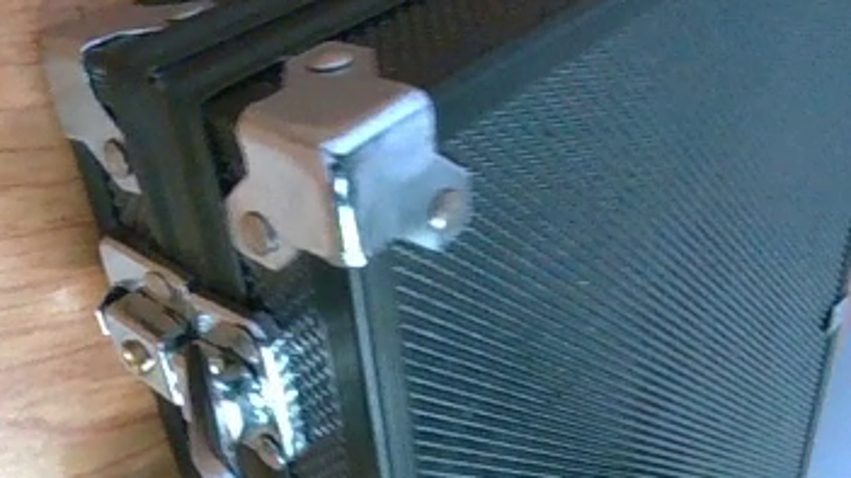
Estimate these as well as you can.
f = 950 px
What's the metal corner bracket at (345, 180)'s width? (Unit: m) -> Approx. 0.023 meters.
